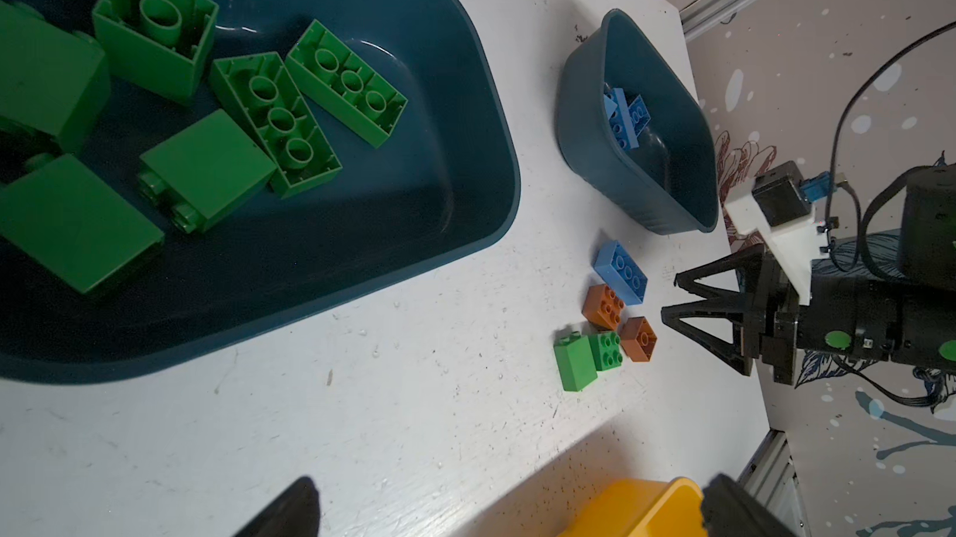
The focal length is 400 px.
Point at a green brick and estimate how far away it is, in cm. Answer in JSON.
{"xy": [335, 78], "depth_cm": 23.4}
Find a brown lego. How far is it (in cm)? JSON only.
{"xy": [639, 339], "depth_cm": 40.3}
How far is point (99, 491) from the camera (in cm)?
15.9
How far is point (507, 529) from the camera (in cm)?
28.5
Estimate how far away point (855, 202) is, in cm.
54.7
